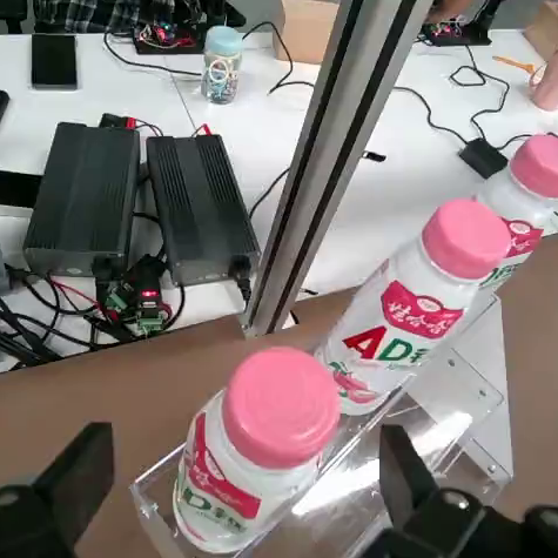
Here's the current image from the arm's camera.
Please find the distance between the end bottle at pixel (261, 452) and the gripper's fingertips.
0.9 cm

